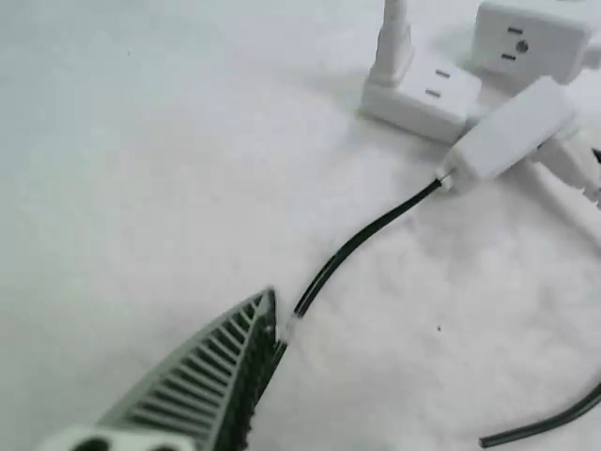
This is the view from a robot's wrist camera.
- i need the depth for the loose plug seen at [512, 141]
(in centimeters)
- approx. 16.2 cm
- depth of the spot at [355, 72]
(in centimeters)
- approx. 19.2 cm
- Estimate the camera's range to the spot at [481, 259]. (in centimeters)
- approx. 16.7 cm
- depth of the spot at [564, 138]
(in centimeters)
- approx. 16.5 cm
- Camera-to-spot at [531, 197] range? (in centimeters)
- approx. 17.1 cm
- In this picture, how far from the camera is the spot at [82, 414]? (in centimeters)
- approx. 15.5 cm
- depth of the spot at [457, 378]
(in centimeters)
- approx. 15.5 cm
